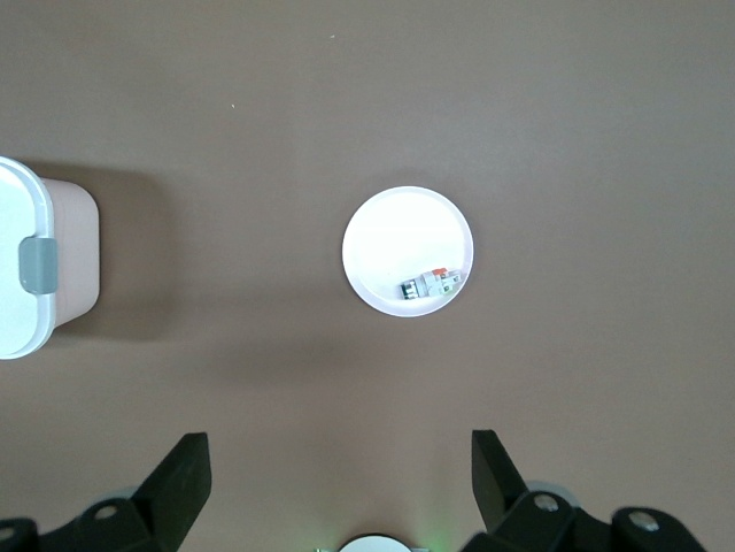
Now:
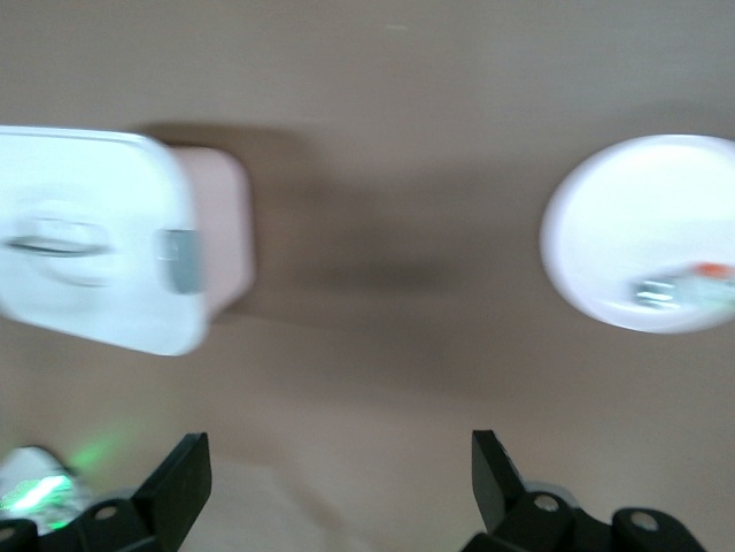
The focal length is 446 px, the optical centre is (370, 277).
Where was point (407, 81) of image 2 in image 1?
[239, 143]
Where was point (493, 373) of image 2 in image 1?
[311, 365]
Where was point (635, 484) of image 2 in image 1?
[418, 442]
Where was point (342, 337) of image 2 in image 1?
[185, 348]
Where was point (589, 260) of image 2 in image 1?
[370, 270]
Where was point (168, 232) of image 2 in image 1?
[30, 239]
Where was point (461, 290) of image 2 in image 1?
[283, 299]
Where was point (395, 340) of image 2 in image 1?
[231, 347]
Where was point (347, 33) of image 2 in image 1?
[194, 106]
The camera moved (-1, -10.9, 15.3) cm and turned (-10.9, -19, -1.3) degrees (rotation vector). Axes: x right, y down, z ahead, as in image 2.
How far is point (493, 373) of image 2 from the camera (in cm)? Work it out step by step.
In image 1: (311, 365)
Lens distortion: small
With the camera's turn undone = (311, 365) rotated by (10.9, 19, 1.3) degrees = (460, 279)
Shift in y = 279 - 373 = -94 px
Pixels from centre = 279 - 277 = 2 px
Depth = (focal length * move down - pixels from centre * move ahead) / shift = (446 * (-10.9) - 2 * 15.3) / (-94) = (-4861.4 - 30.6) / (-94) = -4892 / (-94) = 52.0 cm
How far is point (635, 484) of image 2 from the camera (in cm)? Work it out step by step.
In image 1: (418, 442)
Lens distortion: small
With the camera's turn undone = (418, 442) rotated by (10.9, 19, 1.3) degrees = (569, 364)
Shift in y = 364 - 484 = -120 px
Pixels from centre = 364 - 277 = 87 px
Depth = (focal length * move down - pixels from centre * move ahead) / shift = (446 * (-10.9) - 87 * 15.3) / (-120) = (-4861.4 - 1331.1) / (-120) = -6192.5 / (-120) = 51.6 cm
